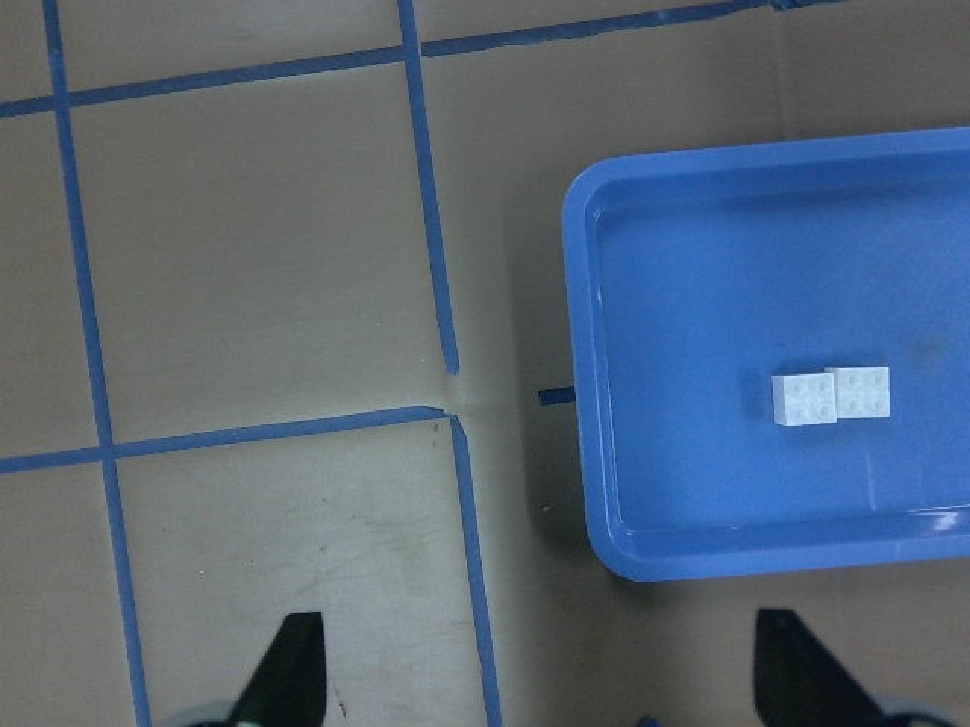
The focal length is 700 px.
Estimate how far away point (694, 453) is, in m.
0.467
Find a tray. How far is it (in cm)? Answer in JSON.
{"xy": [725, 268], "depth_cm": 46.3}
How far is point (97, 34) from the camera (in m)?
0.469
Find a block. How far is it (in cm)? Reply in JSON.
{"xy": [804, 394], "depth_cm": 44.4}
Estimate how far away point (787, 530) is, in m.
0.457
